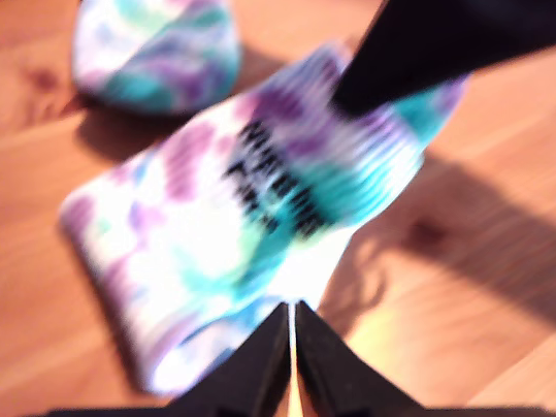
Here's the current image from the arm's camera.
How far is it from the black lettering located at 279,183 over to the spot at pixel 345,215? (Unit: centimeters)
Around 2.9 cm.

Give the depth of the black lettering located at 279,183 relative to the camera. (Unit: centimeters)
Roughly 18.3 cm.

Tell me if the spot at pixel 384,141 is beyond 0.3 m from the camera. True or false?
False

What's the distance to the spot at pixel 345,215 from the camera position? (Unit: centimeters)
Roughly 18.0 cm from the viewpoint.

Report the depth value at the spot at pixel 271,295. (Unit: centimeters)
Estimated at 17.5 cm.

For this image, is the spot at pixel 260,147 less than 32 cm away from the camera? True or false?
True

